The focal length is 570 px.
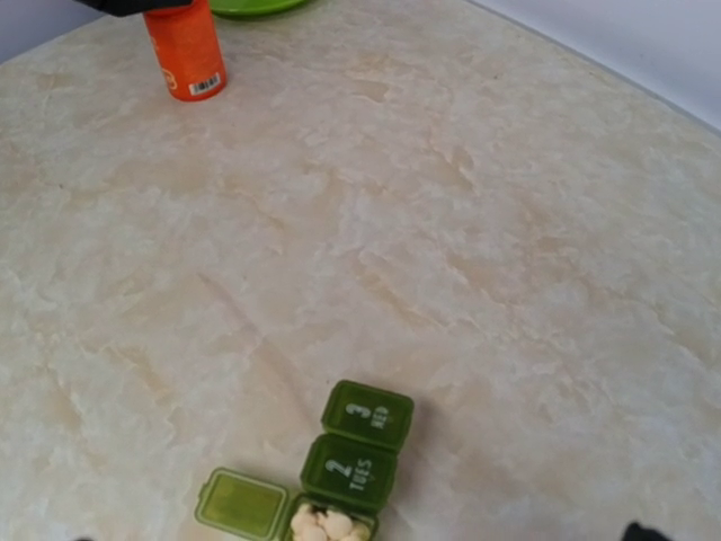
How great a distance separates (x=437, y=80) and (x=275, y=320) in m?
0.274

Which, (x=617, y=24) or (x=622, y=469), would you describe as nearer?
(x=622, y=469)

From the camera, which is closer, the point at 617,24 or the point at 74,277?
the point at 74,277

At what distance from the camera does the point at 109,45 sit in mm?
552

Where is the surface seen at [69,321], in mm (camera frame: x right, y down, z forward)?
(-180, 32, 339)

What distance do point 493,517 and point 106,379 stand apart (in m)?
0.224

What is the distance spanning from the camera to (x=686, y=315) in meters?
0.330

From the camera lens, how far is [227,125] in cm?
45.5

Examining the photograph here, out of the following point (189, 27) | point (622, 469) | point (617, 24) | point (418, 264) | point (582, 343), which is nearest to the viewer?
point (622, 469)

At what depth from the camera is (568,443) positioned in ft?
0.931

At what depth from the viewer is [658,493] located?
26.4cm

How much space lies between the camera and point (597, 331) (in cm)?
32.5

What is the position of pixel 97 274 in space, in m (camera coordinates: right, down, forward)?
(-0.171, 0.002, 0.362)

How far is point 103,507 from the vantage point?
10.52 inches

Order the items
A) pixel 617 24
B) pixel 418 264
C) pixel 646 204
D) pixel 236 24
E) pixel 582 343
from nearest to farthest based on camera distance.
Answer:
pixel 582 343 < pixel 418 264 < pixel 646 204 < pixel 617 24 < pixel 236 24

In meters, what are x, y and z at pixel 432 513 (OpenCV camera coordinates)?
(0.037, 0.117, 0.265)

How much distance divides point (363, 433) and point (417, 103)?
0.299 m

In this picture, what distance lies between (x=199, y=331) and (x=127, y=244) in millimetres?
96

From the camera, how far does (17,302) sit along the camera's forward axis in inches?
13.73

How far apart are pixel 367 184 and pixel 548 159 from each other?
5.50 inches

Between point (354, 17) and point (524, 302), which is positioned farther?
point (354, 17)

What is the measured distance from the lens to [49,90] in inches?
19.97

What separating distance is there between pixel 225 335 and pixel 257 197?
0.373 ft
